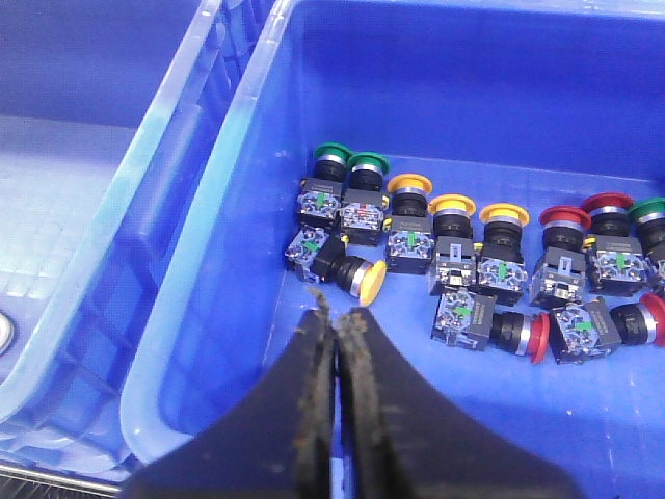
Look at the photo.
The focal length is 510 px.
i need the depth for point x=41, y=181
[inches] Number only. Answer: 18.8
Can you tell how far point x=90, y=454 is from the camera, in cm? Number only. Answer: 28.5
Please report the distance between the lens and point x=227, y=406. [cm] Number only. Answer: 30.3
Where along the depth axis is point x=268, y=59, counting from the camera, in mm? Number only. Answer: 326
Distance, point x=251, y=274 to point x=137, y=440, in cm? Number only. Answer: 14.0
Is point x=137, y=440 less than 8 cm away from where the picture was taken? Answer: No.
